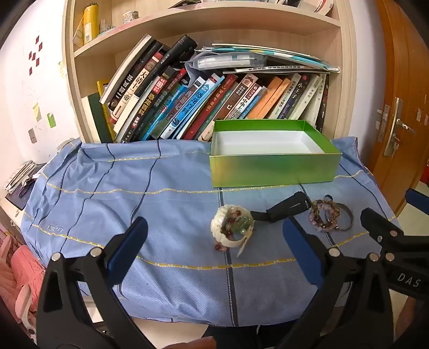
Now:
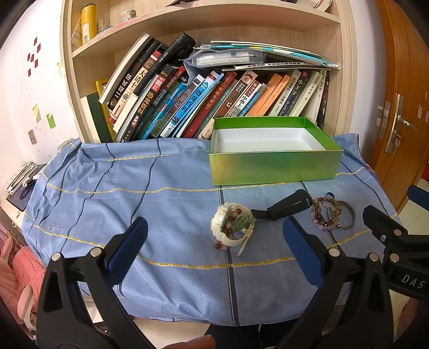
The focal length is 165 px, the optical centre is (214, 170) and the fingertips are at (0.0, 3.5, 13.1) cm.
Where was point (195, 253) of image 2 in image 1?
[195, 254]
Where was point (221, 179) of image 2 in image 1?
[220, 181]
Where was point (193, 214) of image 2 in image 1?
[193, 216]
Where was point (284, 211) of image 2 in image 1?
[283, 213]
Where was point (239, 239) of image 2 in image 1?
[239, 240]
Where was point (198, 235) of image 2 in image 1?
[197, 236]
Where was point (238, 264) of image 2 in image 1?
[237, 265]
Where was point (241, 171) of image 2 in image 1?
[241, 173]
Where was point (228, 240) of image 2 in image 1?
[228, 241]
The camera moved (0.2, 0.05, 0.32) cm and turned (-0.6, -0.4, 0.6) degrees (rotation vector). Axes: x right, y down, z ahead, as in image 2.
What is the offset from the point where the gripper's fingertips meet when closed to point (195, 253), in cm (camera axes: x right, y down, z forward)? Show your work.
In image 1: (195, 254)
Lens distortion: too large to triangulate
Depth by eye ≈ 21.2 cm
Right of the camera ≈ -2.7 cm
Down from the camera ≈ 11.6 cm
Offset = (right, down, depth) − fingertips = (-2.7, 11.6, 21.2) − (0.0, 3.5, 13.1) = (-2.7, 8.1, 8.1) cm
Between the fingers? no
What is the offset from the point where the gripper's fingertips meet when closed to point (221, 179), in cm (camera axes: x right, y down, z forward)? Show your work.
In image 1: (220, 181)
Lens distortion: small
Without the rotation = (220, 181) rotated by (0.6, 0.4, -0.6) degrees = (221, 179)
Shift in x = 221 − 221 = 0 px, too small to triangulate
Depth by eye ≈ 31.5 cm
Right of the camera = (x − centre x) × depth ÷ focal length = (221 − 214) × 31.5 ÷ 165 = 1.3 cm
Down from the camera = (y − centre y) × depth ÷ focal length = (179 − 170) × 31.5 ÷ 165 = 1.7 cm
Offset = (right, down, depth) − fingertips = (1.3, 1.7, 31.5) − (0.0, 3.5, 13.1) = (1.3, -1.8, 18.4) cm
Between the fingers? no
